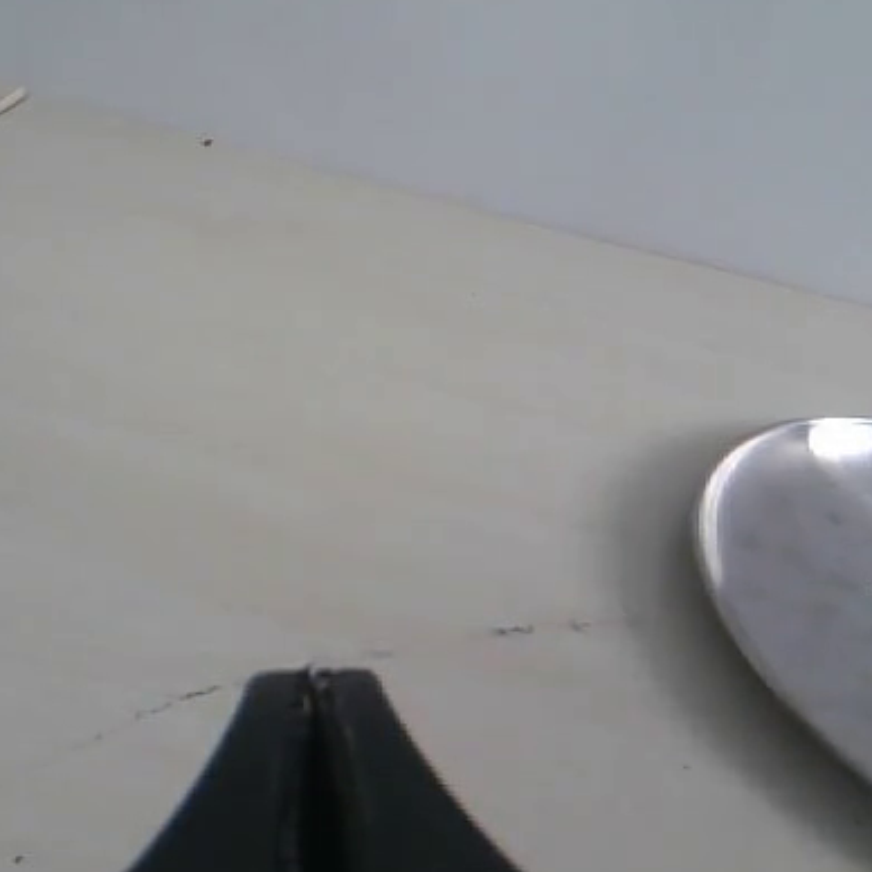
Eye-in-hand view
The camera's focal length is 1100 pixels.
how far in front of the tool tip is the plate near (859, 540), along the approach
30.9 cm
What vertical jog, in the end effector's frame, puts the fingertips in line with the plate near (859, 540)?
Down by 11.7 cm
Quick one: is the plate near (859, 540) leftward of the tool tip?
No
